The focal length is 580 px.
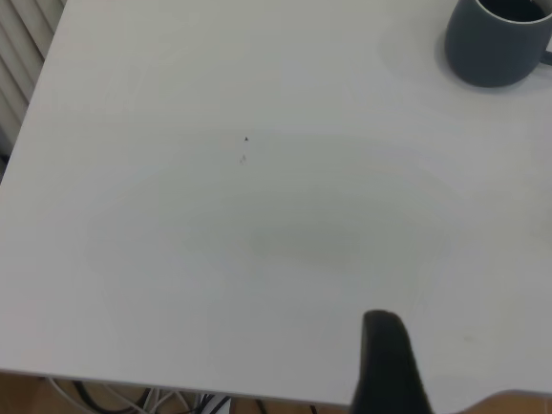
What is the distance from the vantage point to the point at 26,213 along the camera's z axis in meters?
0.546

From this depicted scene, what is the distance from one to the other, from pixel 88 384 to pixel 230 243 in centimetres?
106.7

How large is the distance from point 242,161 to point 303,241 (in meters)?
0.103

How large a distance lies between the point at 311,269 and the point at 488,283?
0.489ft

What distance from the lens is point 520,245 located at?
0.506 meters

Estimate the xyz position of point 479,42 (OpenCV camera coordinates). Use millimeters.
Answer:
(189, -152, 546)

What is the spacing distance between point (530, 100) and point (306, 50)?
0.230 metres

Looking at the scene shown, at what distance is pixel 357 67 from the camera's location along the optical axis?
0.606 metres

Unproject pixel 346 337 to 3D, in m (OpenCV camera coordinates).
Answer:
(0.057, 0.107, 0.477)

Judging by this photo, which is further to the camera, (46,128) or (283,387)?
(46,128)

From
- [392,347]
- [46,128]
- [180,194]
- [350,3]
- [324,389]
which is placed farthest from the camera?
[350,3]

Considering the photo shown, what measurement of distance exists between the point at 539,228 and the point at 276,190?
23.5cm

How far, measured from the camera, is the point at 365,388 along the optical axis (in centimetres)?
9.6

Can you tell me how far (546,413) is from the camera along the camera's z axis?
4.329 feet

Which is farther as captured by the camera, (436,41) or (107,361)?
(436,41)

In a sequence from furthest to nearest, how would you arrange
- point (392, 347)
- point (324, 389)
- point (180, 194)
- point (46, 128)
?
point (46, 128) > point (180, 194) > point (324, 389) > point (392, 347)

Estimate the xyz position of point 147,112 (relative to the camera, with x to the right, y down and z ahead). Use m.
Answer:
(-0.128, -0.095, 0.592)

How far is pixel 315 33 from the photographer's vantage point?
62.9cm

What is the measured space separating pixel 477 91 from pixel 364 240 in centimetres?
20.1

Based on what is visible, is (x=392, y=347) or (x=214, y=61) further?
(x=214, y=61)

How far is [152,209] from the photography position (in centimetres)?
54.0

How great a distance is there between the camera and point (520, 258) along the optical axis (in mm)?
500

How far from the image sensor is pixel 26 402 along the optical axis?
1.418 m
